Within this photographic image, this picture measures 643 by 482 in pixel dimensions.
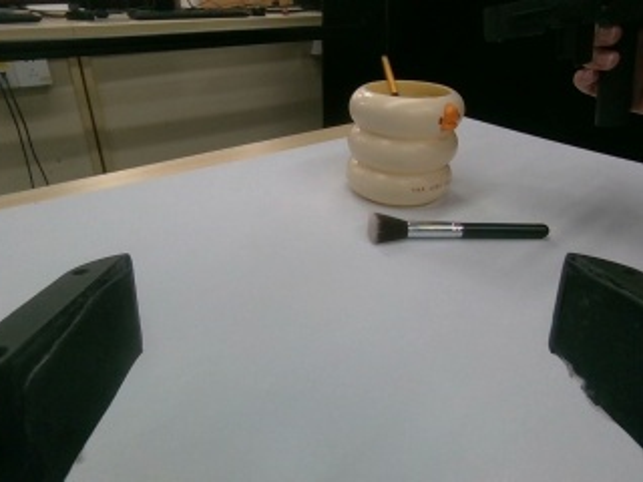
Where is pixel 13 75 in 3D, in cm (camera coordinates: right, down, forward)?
(-87.7, -47.2, 118.6)

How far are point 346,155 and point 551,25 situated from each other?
265 millimetres

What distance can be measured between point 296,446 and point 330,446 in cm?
1.5

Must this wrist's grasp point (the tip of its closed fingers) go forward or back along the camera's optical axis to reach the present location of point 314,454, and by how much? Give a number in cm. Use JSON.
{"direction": "forward", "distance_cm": 7.9}

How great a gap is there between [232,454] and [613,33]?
38.5 centimetres

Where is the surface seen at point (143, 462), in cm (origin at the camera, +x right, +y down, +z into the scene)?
(-7.8, 9.7, 18.5)

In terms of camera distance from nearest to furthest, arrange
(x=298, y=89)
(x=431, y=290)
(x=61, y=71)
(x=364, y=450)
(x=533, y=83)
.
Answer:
(x=364, y=450) → (x=431, y=290) → (x=533, y=83) → (x=61, y=71) → (x=298, y=89)

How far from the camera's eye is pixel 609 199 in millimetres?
440

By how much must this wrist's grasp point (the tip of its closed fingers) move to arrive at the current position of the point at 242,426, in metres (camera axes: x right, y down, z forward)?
(-0.041, 0.080, 0.090)

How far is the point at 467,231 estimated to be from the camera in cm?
36.1

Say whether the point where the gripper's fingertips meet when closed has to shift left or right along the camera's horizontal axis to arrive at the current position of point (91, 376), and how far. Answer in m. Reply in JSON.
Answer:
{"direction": "left", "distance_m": 0.042}

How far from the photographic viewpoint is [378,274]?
31.7cm

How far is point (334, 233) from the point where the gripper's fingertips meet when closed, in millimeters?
252

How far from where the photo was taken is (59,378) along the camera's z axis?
0.062 m

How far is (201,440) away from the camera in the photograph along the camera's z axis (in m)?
0.196

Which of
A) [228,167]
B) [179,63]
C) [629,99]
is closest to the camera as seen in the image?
[629,99]

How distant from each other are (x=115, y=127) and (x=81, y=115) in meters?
0.118

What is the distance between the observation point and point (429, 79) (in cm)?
140.7

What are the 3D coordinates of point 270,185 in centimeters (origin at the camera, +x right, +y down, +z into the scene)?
(-5.3, -5.7, 44.8)

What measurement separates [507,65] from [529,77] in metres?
0.074

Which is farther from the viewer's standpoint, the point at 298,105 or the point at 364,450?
the point at 298,105

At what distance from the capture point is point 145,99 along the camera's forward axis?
4.863 feet

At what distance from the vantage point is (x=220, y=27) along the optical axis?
4.010 ft

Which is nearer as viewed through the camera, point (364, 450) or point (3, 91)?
point (364, 450)

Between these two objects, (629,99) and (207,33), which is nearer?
(629,99)

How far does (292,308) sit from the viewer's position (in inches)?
11.04

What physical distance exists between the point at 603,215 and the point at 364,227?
223mm
